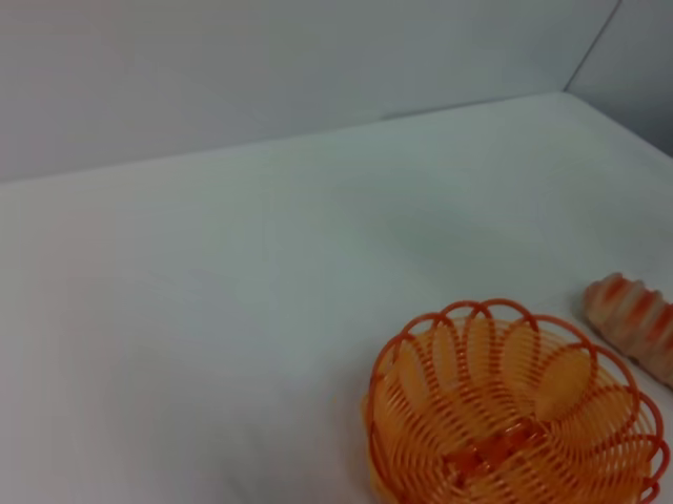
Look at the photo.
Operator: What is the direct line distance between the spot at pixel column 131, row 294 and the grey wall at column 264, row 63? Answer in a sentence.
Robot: The estimated distance from the grey wall at column 264, row 63 to the spot at pixel column 131, row 294 is 20.0 centimetres.
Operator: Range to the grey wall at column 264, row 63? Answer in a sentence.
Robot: The grey wall at column 264, row 63 has a depth from the camera of 45.4 centimetres.
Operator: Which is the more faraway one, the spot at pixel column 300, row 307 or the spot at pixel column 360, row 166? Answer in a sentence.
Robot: In this photo, of the spot at pixel column 300, row 307 and the spot at pixel column 360, row 166, the more distant one is the spot at pixel column 360, row 166.
